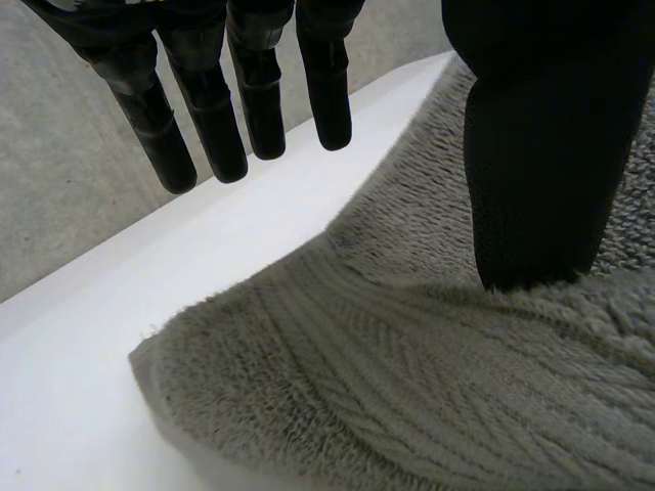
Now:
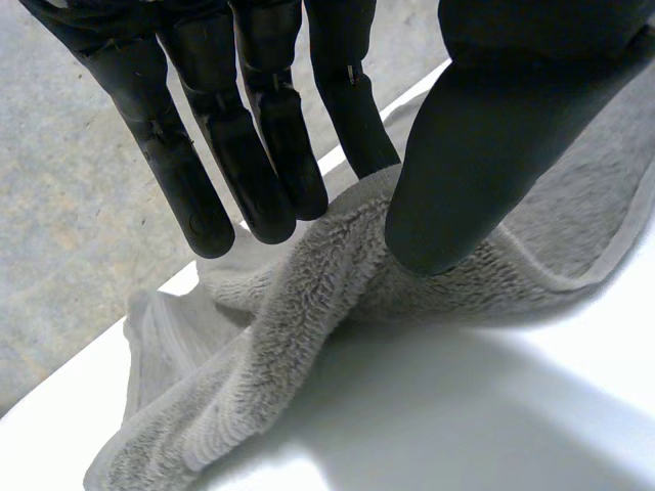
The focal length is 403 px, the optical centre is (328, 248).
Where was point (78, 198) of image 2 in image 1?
out of view
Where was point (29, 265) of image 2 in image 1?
out of view
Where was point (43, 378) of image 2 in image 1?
out of view
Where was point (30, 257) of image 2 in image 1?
out of view
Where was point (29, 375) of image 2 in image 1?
out of view
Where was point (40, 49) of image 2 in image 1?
out of view
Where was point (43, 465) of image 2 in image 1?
out of view
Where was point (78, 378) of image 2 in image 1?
out of view
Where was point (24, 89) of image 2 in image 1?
out of view
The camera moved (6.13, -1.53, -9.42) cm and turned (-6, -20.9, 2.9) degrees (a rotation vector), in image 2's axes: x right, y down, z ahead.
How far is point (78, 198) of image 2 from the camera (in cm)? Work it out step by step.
Same point in image 1: out of view, so can't triangulate
Depth ≈ 61.1 cm
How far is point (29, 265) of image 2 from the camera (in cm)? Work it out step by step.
Same point in image 1: out of view, so can't triangulate
Depth ≈ 59.9 cm
